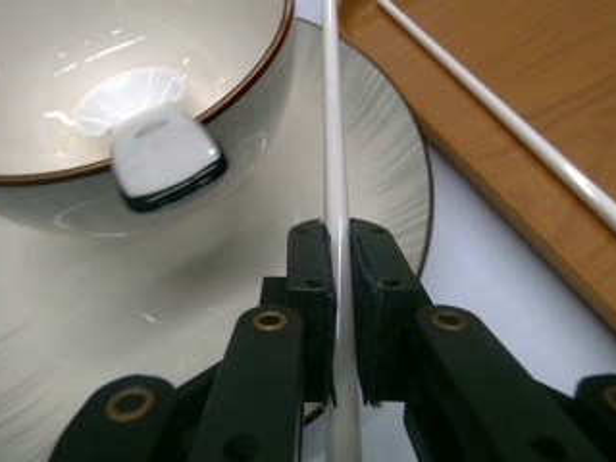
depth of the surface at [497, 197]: 6.0 inches
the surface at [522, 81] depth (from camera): 7.3 inches
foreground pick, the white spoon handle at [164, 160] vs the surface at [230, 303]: the white spoon handle at [164, 160]
